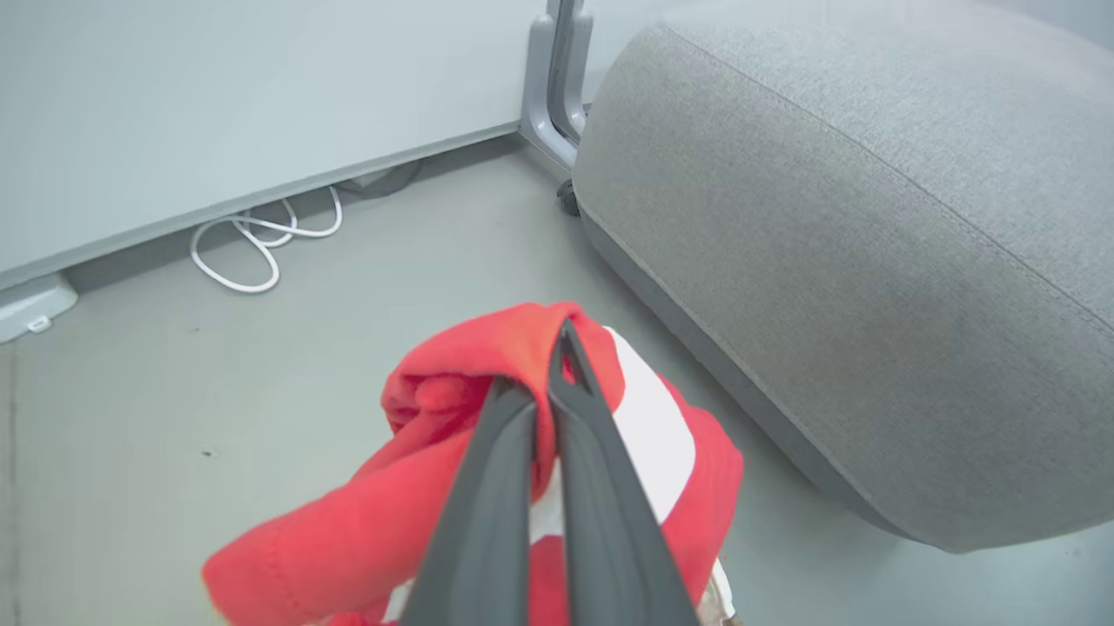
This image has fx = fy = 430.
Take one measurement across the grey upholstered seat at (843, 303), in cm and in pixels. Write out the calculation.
Real size ≈ 43.1 cm
Edge pixels: (843, 35), (843, 500)
Size in the image = 500 - 35 = 465 px
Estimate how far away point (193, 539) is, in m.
0.374
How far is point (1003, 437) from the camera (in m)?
0.267
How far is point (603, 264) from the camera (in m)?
0.670
